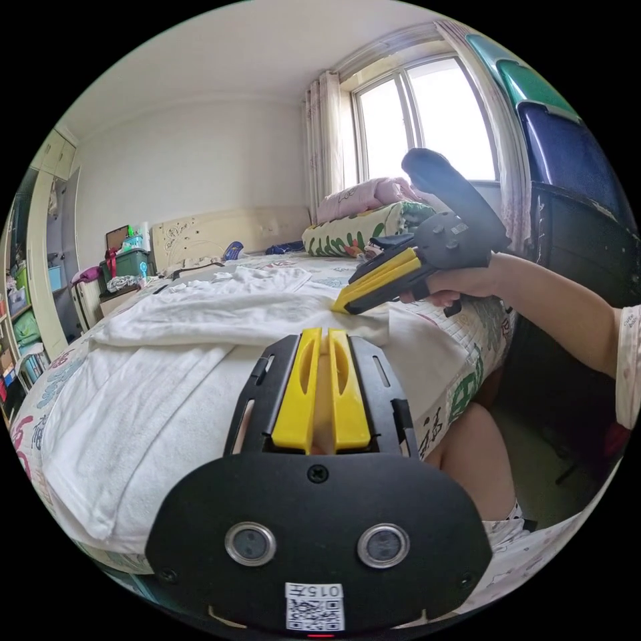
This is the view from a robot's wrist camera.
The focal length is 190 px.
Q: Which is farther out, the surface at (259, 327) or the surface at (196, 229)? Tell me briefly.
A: the surface at (196, 229)
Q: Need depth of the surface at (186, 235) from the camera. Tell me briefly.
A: Approximately 6.5 feet.
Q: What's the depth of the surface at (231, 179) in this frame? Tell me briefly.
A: Estimated at 6.7 feet.
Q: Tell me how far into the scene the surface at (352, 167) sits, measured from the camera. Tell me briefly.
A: Roughly 6.3 feet.
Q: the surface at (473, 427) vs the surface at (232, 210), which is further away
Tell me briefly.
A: The surface at (232, 210) is the more distant one.
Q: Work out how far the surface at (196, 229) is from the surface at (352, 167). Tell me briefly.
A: Around 7.4 feet.
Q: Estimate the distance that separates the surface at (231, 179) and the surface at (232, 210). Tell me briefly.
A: Roughly 1.7 feet in a straight line.
